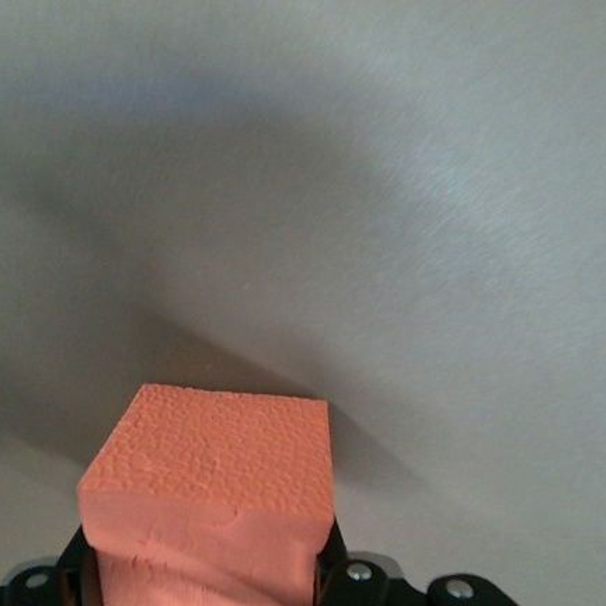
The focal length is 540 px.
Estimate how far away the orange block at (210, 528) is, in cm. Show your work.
Physical span ≈ 5.8 cm
Opposite edges: (84, 528), (330, 528)
Span in pixels = 330 − 84 = 246 px
Depth = focal length × physical span / span in pixels = 540 × 5.8 / 246 = 12.7 cm
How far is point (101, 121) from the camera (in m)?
0.15
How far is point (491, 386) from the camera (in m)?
0.16
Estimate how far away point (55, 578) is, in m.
0.12
